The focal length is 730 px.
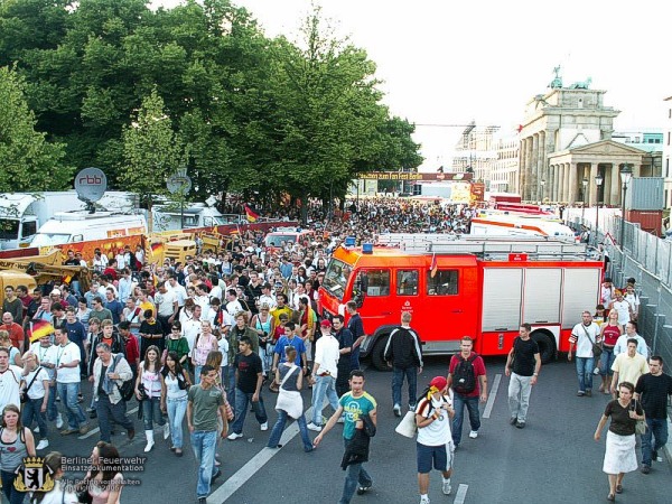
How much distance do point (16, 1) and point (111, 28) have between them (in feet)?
24.4

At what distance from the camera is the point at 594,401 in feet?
44.1

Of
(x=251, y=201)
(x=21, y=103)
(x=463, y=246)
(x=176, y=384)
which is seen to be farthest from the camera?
(x=251, y=201)

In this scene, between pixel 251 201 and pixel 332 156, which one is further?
pixel 251 201

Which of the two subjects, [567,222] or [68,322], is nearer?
[68,322]

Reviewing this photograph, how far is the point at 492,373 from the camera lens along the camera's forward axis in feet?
50.0

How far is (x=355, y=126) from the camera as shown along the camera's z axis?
4662cm

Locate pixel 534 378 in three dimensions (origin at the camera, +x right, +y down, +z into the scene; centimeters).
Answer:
(311, 197, 1140)

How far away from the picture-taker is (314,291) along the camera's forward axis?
1705 cm

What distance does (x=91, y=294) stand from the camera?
1532 centimetres

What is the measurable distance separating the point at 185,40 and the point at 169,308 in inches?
1359

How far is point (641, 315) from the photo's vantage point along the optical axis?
18.4 meters

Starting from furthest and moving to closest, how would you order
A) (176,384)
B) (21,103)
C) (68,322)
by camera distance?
1. (21,103)
2. (68,322)
3. (176,384)

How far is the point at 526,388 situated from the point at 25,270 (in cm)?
1389

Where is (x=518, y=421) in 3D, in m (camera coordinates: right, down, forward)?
(2.94, 2.74, 11.76)

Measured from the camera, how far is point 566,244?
16469 millimetres

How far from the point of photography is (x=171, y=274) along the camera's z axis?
17.1 meters

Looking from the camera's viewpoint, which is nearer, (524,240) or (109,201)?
(524,240)

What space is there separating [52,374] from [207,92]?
119 ft

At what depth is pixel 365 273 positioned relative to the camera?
15.0 metres

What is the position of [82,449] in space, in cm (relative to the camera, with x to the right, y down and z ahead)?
(-357, 278, 1024)

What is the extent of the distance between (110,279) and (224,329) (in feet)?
20.3

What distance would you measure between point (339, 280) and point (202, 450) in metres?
7.61
